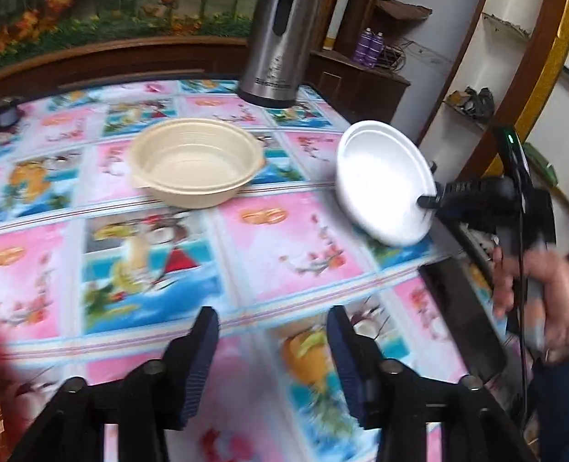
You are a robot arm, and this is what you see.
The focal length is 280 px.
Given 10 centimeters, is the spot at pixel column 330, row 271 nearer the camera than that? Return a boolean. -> False
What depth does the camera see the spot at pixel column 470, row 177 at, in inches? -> Maybe 43.9 inches.
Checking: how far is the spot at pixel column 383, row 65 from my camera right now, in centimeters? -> Roughly 134.3 centimeters.
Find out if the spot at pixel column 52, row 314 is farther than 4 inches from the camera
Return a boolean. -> True
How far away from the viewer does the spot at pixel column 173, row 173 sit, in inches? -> Maybe 12.5 inches.
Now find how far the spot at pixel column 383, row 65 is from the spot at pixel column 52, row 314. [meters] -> 1.734 meters or so.
